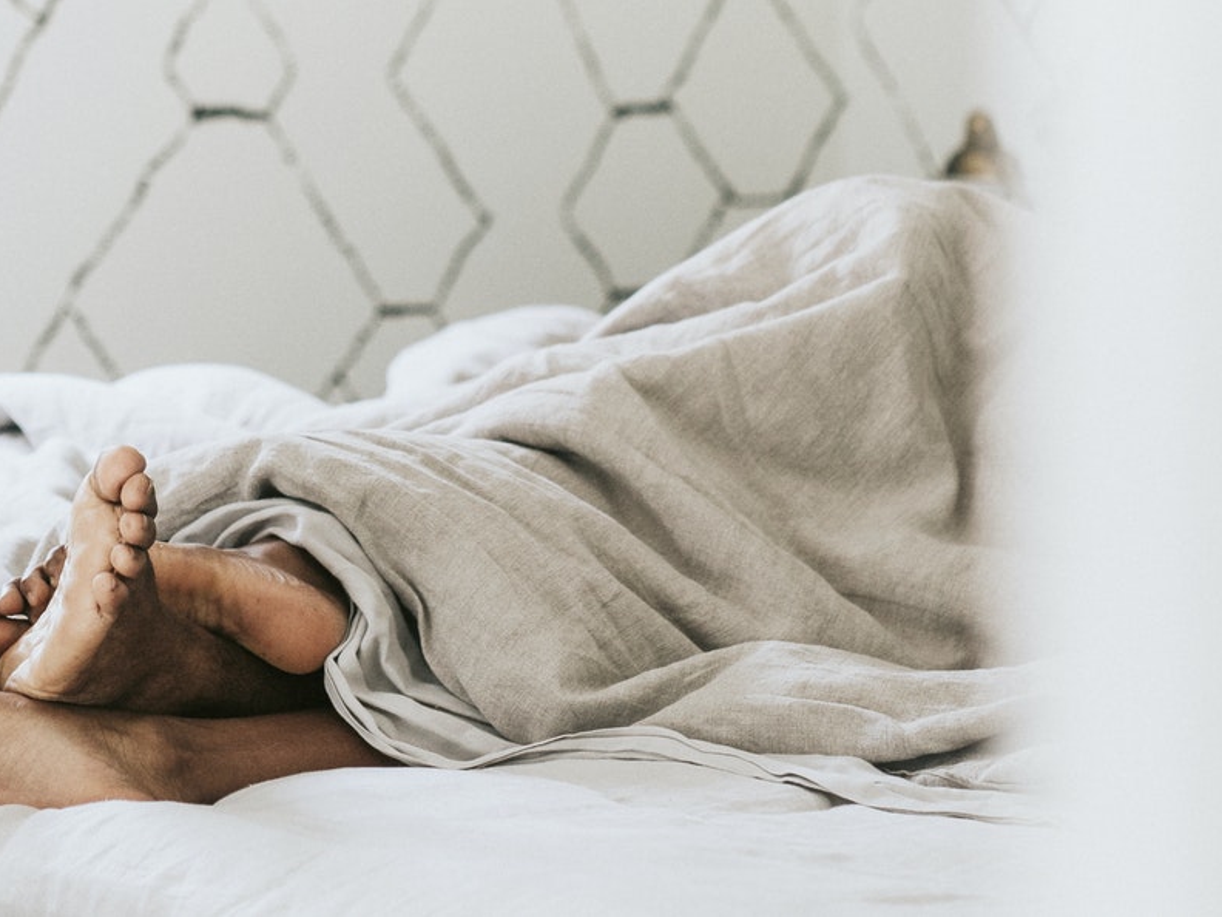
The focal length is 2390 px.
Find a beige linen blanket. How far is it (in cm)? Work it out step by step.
Position in the image: (682, 521)
Edge pixels: (164, 528), (992, 462)
Size in pixels = √((992 - 164)² + (528 - 462)²) = 831 px
Physical size ≈ 62.0 cm
Distance = focal length · physical size / size in pixels = 2390 · 62.0 / 831 = 178.3 cm
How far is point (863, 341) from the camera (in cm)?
195.1
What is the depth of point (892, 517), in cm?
188.1
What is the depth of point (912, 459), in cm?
192.2
